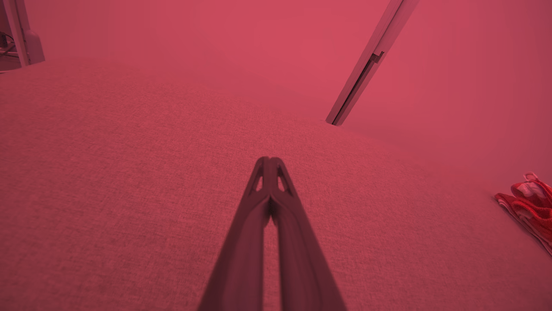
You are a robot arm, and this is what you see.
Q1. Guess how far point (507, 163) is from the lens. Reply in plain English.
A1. By my estimate, point (507, 163) is 32.1 inches from the camera.

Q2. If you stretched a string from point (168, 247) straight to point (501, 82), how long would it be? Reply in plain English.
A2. The distance separating point (168, 247) and point (501, 82) is roughly 38.4 inches.

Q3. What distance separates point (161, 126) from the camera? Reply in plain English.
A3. In this image, the depth of point (161, 126) is roughly 9.8 inches.

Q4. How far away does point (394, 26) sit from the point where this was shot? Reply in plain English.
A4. The z-distance from the camera to point (394, 26) is 22.4 inches.

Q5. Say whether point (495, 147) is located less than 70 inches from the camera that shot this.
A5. yes

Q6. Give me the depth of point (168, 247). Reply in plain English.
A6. Point (168, 247) is at a depth of 6.0 inches.

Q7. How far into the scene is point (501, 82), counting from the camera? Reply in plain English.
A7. The distance between the lens and point (501, 82) is 25.0 inches.

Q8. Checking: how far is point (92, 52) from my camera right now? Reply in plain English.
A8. The camera is separated from point (92, 52) by 24.5 inches.

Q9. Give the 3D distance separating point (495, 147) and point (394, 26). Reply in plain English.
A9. The real-world distance between point (495, 147) and point (394, 26) is approximately 25.6 inches.

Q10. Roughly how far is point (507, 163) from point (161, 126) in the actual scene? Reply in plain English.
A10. In the real scene, point (507, 163) and point (161, 126) are separated by 48.2 inches, point to point.

